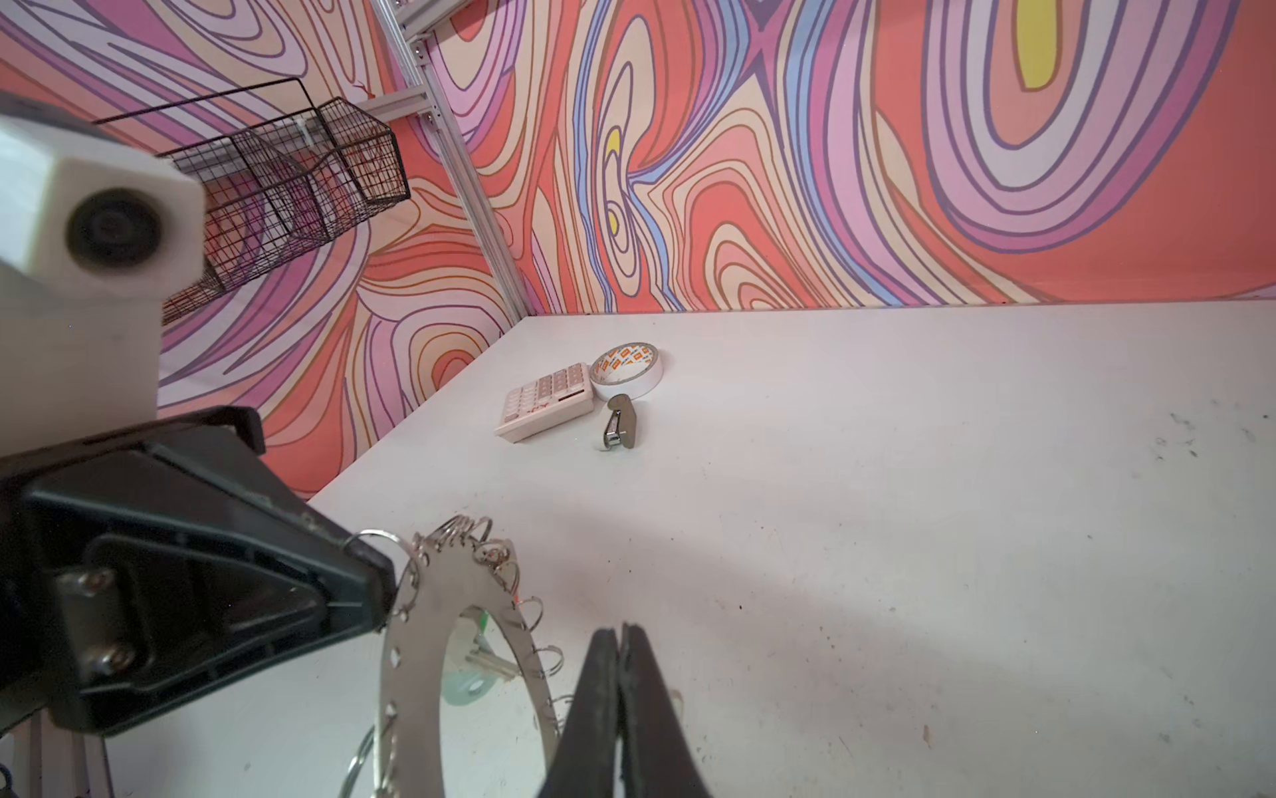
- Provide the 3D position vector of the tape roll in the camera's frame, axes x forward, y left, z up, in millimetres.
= 553, -18, 31
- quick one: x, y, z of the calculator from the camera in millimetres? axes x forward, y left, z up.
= 543, 69, 0
